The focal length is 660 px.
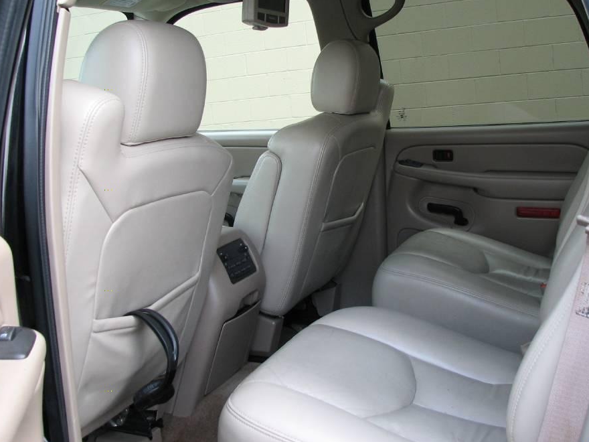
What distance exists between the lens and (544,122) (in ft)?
9.58

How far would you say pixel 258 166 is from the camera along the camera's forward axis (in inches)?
92.9

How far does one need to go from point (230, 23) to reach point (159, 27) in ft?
7.79

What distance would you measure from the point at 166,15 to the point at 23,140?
2.06 metres

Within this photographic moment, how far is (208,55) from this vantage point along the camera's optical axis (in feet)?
13.0

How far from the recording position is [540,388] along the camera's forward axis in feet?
3.57

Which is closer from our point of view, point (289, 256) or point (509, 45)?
point (289, 256)

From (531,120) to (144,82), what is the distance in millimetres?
2094

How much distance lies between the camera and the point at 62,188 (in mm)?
1274

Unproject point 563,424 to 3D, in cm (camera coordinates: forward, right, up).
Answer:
(105, 43, -33)

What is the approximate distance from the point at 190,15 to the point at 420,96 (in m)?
1.19

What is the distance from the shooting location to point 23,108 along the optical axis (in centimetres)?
114

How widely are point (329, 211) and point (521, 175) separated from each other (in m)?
1.03

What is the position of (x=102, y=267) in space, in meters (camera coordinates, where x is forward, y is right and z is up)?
(1.41, -0.41, -0.10)

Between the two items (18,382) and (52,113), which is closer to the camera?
(18,382)

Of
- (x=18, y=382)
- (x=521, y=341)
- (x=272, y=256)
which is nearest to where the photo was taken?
(x=18, y=382)

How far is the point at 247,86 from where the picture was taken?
4.19 meters

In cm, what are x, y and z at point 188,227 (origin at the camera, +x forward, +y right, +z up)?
(171, -27, -2)

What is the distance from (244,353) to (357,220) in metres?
0.75

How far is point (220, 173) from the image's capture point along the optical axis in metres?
1.77

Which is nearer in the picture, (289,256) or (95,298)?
(95,298)

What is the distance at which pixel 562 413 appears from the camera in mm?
1045

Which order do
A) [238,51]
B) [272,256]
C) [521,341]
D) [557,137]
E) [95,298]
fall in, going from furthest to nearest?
[238,51] > [557,137] > [272,256] > [521,341] > [95,298]
